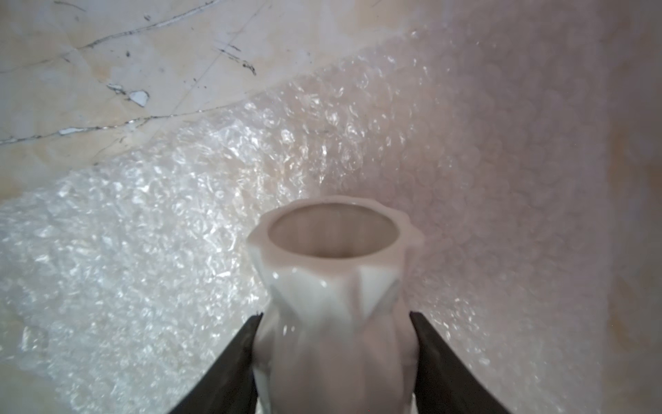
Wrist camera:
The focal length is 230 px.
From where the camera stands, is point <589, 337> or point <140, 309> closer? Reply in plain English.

Checking point <589, 337> against point <140, 309>, the one with less depth is point <140, 309>.

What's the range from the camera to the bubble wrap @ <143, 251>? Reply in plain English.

Along the camera's viewing axis, the bubble wrap @ <143, 251> is 115mm out.

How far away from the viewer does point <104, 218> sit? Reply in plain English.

The photo places point <104, 218> at a depth of 109mm.

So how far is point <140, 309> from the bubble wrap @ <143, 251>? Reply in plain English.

The distance from point <140, 309> to the bubble wrap @ <143, 251> is 32mm.

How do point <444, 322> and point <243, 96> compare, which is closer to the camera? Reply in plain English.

From the camera's viewpoint, the closer of point <444, 322> and point <243, 96> is point <243, 96>.

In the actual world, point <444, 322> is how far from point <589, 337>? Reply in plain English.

The direct distance between point <444, 322> and point <589, 337> works out to 107mm.

